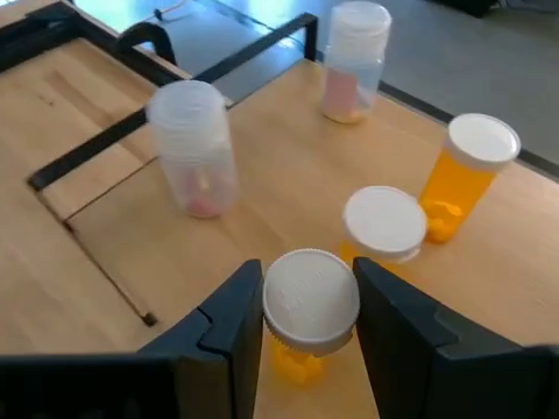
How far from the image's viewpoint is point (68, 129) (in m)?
0.441

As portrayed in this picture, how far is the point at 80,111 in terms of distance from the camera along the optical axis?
0.460m

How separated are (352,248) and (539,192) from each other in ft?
0.452

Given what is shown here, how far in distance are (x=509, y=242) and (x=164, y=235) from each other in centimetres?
16.6

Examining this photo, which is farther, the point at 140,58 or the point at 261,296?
the point at 140,58

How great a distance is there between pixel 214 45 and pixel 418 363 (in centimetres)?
223.4

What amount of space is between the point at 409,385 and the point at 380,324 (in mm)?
14

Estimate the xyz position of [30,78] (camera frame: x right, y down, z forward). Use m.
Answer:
(-0.335, -0.176, 0.499)

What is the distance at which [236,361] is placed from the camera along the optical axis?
0.211ft

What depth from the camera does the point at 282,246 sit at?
0.183 meters

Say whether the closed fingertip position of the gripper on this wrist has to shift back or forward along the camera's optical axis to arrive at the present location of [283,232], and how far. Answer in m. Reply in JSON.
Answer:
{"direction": "forward", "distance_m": 0.078}

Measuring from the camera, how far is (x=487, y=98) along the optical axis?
1798mm

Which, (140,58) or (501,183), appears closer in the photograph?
(501,183)

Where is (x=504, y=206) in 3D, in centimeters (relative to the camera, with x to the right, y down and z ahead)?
(11.5, -0.1, 19.3)

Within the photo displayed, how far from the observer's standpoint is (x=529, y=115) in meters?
1.726

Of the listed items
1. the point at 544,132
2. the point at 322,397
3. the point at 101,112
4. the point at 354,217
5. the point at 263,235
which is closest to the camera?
the point at 354,217

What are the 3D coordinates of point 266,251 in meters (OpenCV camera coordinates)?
(-0.006, 0.020, 0.181)

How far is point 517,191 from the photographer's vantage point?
199mm

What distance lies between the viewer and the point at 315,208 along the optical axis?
19.4cm

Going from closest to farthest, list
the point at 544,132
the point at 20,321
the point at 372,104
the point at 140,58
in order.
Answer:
the point at 372,104 → the point at 20,321 → the point at 140,58 → the point at 544,132

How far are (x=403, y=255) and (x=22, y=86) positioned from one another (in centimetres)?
55.7

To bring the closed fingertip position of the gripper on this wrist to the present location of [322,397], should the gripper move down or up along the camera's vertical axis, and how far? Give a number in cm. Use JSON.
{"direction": "down", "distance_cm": 5.3}

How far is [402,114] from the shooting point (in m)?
0.233

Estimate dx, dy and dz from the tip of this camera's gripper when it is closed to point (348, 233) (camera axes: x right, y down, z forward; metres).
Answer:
(0.013, -0.011, 0.010)

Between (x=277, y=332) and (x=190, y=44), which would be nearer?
(x=277, y=332)

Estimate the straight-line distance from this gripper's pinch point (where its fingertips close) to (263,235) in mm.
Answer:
79

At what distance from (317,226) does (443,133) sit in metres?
0.100
